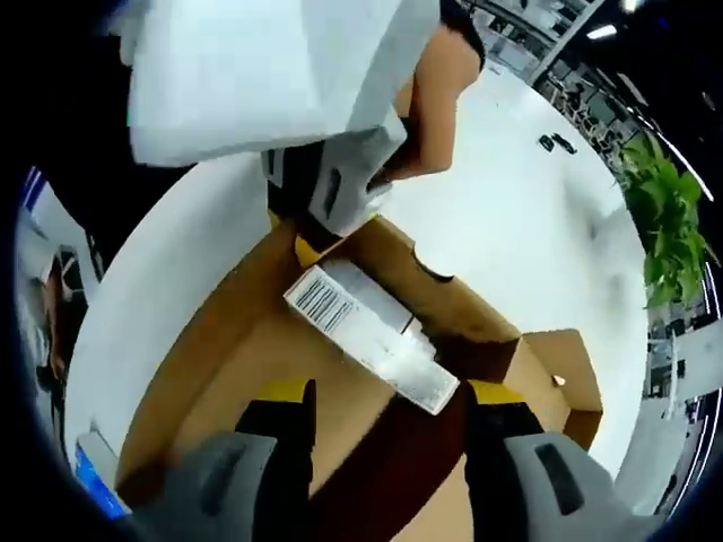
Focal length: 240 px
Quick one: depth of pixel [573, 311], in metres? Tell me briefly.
Pixel [573, 311] lies at roughly 0.285 metres from the camera.
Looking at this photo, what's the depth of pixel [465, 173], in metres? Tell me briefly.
Relative to the camera, pixel [465, 173] sits at a depth of 0.307 metres.
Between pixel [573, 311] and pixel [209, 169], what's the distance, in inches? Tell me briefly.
Pixel [209, 169] lies at a distance from pixel [573, 311] of about 21.8 inches.
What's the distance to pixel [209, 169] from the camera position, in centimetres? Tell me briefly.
Looking through the camera, pixel [209, 169] is about 21.0 centimetres away.
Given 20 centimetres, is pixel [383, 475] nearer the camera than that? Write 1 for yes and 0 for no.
1
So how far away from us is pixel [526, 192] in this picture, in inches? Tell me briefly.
Measured from the camera, pixel [526, 192] is 13.5 inches away.
